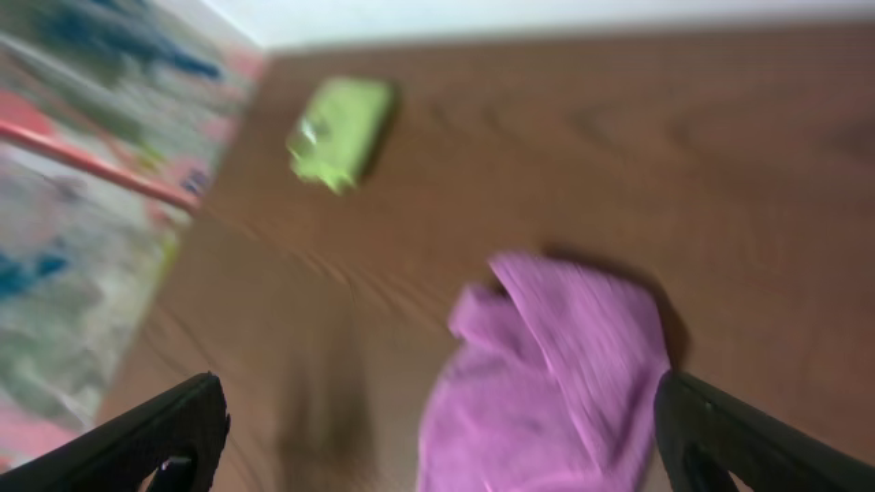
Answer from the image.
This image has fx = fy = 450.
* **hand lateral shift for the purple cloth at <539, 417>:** Right by 9 cm
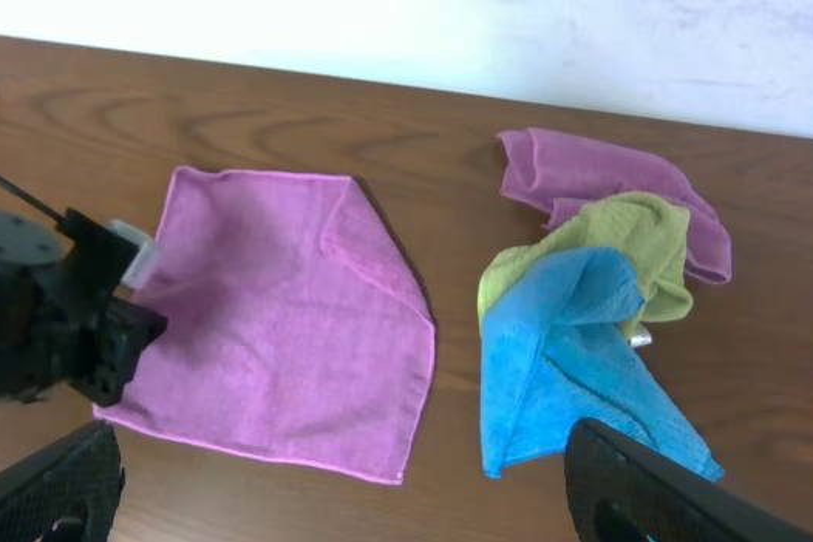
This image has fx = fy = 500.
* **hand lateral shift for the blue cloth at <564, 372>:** Right by 19 cm
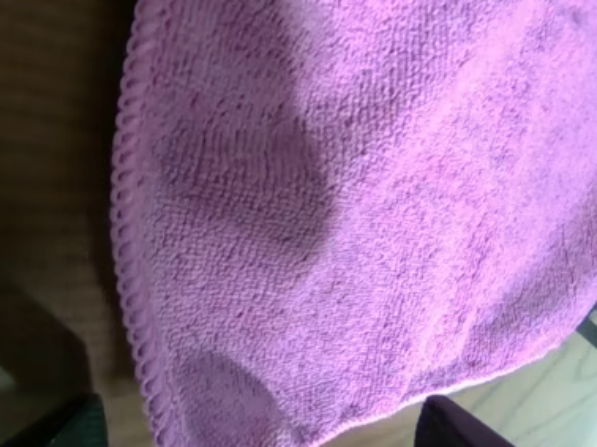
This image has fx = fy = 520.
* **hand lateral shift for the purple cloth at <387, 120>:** Right by 3 cm
